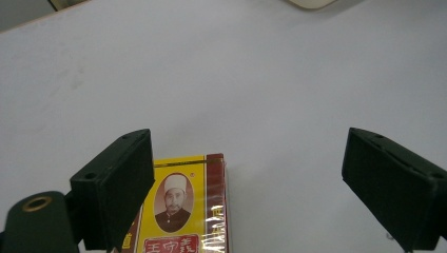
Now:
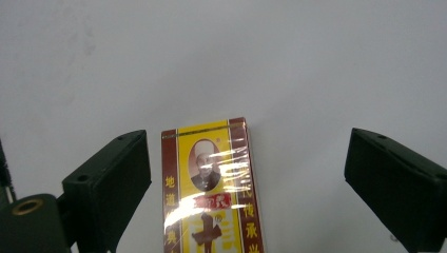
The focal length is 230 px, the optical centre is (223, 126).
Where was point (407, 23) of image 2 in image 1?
[374, 88]
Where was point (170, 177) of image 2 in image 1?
hidden
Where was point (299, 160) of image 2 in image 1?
[279, 207]
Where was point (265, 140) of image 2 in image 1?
[243, 184]
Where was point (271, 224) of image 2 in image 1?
out of view
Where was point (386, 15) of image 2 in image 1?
[355, 80]
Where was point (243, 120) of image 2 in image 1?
[221, 156]
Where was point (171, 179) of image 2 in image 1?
hidden
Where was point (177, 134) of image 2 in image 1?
hidden
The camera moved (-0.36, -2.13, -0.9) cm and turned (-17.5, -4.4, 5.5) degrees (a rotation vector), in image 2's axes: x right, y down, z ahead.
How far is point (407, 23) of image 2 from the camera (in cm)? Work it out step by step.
Match in image 1: (374, 88)
Lens distortion: small
Without the rotation = (374, 88) rotated by (17.5, 4.4, -5.5) degrees = (413, -14)
Disparity in y = -14 - 23 = -37 px
Pixels from centre = -14 - 126 = -140 px
Depth = (focal length · move down - pixels from centre · move ahead) / disparity = (230 · (-2.13) - (-140) · (-0.9)) / (-37) = (-489.9 - 126) / (-37) = -615.9 / (-37) = 16.6 cm
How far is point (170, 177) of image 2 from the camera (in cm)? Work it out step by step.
Match in image 1: hidden, so can't triangulate
Estimated depth ≈ 14.8 cm
